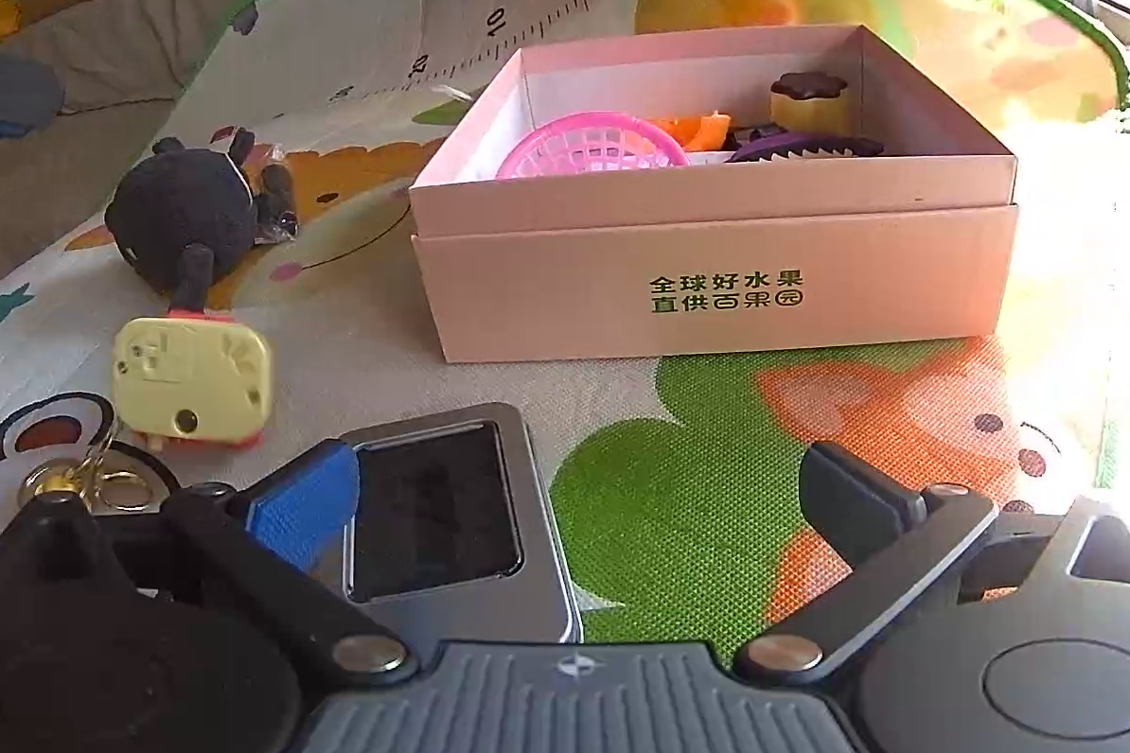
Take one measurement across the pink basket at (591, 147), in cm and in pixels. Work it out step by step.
Real size ≈ 6.6 cm
Edge pixels: (513, 147), (671, 136)
Size in the image = √((671 - 513)² + (147 - 136)²) = 158 px
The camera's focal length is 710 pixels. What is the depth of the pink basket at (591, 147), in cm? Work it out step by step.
Distance from the camera = focal length · real size / size in the image = 710 · 6.6 / 158 = 29.7 cm
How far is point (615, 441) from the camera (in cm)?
21.0
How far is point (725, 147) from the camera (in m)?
0.358
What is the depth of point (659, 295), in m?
0.225
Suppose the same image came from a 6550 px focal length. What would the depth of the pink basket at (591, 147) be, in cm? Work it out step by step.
Distance from the camera = focal length · real size / size in the image = 6550 · 6.6 / 158 = 273.6 cm
